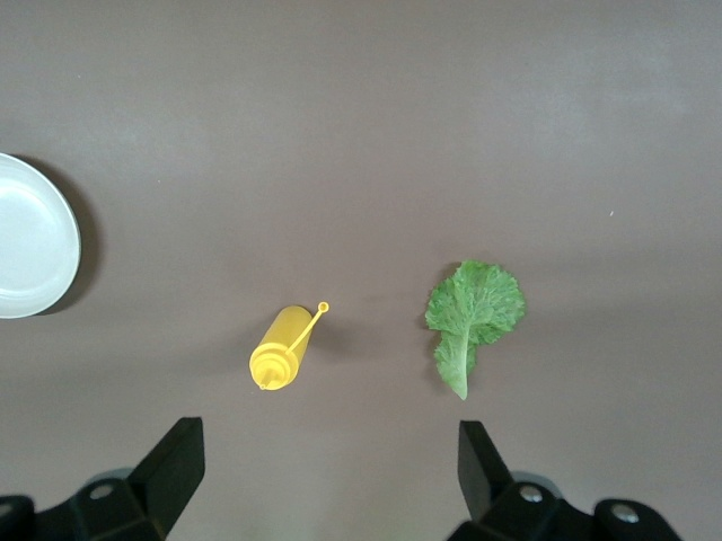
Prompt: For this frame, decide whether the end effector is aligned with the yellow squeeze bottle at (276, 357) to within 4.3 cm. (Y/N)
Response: N.

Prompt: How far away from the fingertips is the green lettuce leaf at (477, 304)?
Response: My estimate: 40.4 cm.

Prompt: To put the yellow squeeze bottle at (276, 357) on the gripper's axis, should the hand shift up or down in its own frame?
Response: Go down.

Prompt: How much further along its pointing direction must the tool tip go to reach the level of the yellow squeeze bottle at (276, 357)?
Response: Something like 24.7 cm.

